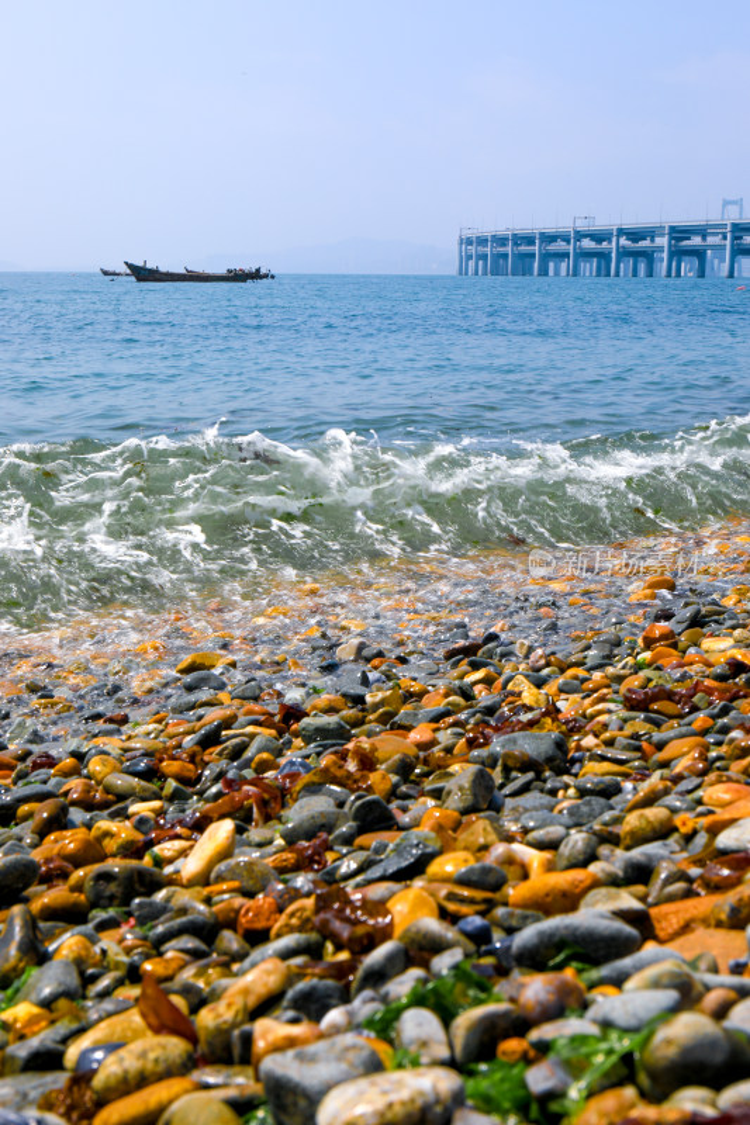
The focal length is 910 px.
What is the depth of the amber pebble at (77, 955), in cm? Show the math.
Opposite edges: (59, 946), (102, 963)
True size ≈ 14.7 cm
Apparent size = √((102 - 59)² + (963 - 946)²) = 46 px
Depth = focal length · true size / apparent size = 910 · 14.7 / 46 = 290.8 cm
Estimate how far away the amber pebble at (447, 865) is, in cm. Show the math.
Opposite edges: (427, 880), (469, 851)
True size ≈ 16.3 cm
Apparent size = √((469 - 427)² + (880 - 851)²) = 51 px
Depth = focal length · true size / apparent size = 910 · 16.3 / 51 = 290.8 cm
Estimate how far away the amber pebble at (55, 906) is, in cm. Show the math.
Opposite edges: (29, 902), (90, 906)
True size ≈ 21.7 cm
Apparent size = √((90 - 29)² + (906 - 902)²) = 61 px
Depth = focal length · true size / apparent size = 910 · 21.7 / 61 = 323.7 cm
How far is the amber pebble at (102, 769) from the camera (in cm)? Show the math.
Opposite edges: (90, 778), (117, 760)
True size ≈ 15.9 cm
Apparent size = √((117 - 90)² + (778 - 760)²) = 32 px
Depth = focal length · true size / apparent size = 910 · 15.9 / 32 = 452.2 cm
